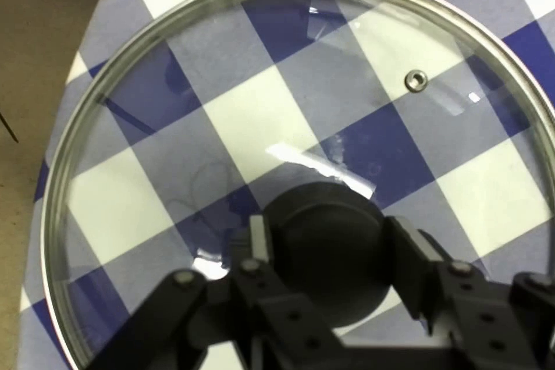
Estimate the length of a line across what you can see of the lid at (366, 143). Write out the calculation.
True size ~ 24.4 cm
Opposite edges: (45, 196), (554, 112)
Size in pixels = sqrt((554 - 45)**2 + (196 - 112)**2) = 516 px
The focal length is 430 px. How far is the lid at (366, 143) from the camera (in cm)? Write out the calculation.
Depth = focal length * true size / size in pixels = 430 * 24.4 / 516 = 20.3 cm
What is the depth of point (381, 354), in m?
0.094
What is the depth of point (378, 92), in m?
0.207
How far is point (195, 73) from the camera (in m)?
0.207
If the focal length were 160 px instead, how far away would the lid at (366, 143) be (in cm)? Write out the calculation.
Depth = focal length * true size / size in pixels = 160 * 24.4 / 516 = 7.6 cm
